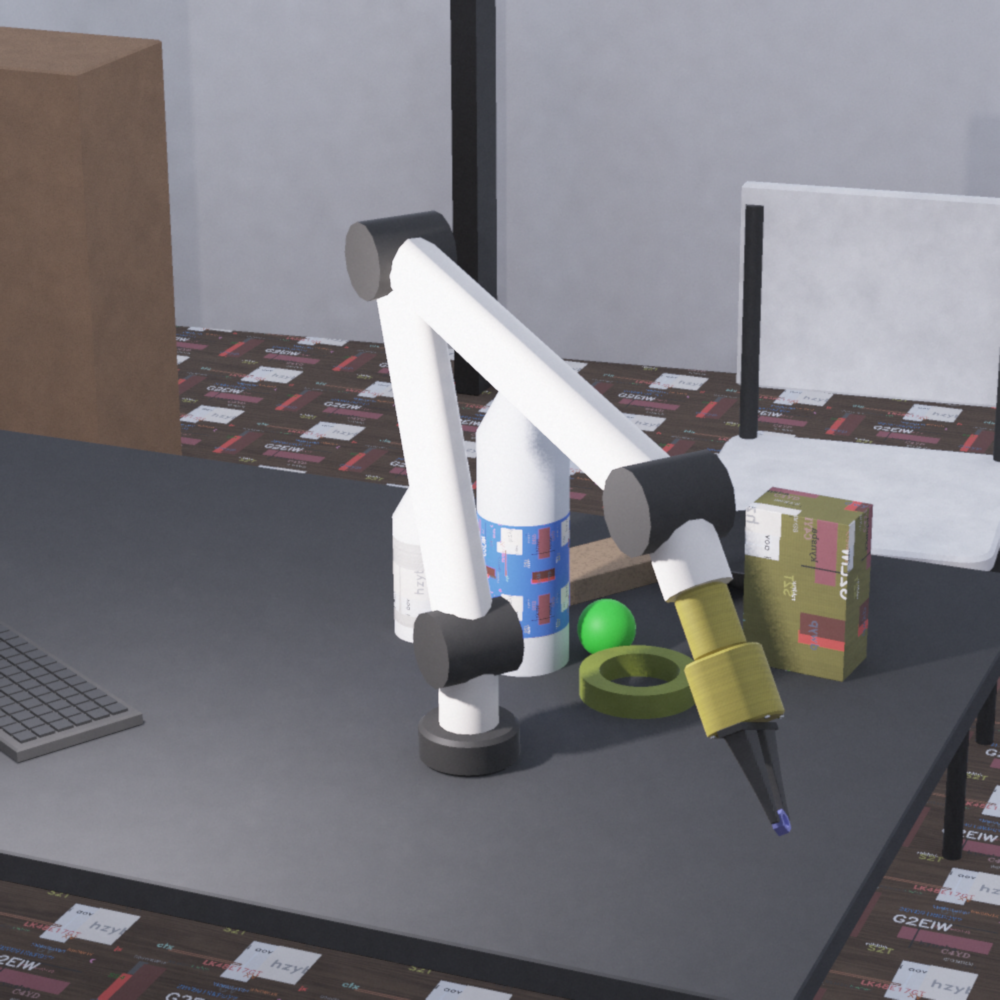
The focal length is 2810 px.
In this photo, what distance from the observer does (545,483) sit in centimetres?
262.4

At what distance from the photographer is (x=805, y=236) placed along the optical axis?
4099mm

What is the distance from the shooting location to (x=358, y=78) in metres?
5.959

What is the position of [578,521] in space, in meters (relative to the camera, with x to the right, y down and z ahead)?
(0.086, 0.023, 3.066)

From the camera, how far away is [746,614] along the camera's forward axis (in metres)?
2.700

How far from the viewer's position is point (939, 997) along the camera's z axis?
360.7cm

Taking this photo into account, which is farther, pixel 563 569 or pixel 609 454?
pixel 563 569

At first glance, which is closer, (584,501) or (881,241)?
(881,241)

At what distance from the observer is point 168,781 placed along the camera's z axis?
8.160ft

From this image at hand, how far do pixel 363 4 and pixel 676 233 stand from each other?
81.4 centimetres

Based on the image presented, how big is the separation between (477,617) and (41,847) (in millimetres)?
424

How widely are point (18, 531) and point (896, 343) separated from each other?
156.0 cm

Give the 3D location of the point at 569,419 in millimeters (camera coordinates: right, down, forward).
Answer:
(54, -63, 2199)

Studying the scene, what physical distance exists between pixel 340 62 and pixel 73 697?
3527 mm

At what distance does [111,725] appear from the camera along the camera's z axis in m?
2.571

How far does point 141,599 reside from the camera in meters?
2.870

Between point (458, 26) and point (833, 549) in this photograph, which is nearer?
point (833, 549)
